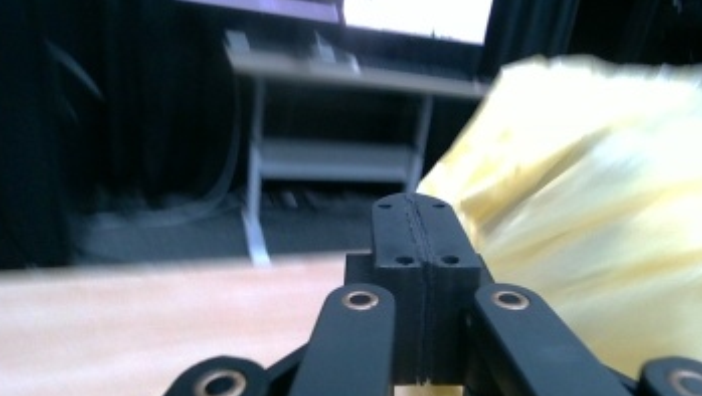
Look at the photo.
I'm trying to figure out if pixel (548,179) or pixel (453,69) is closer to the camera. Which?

pixel (548,179)

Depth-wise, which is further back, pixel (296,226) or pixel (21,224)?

pixel (296,226)

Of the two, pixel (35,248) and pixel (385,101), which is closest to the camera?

pixel (35,248)

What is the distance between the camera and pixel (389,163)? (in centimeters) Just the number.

205

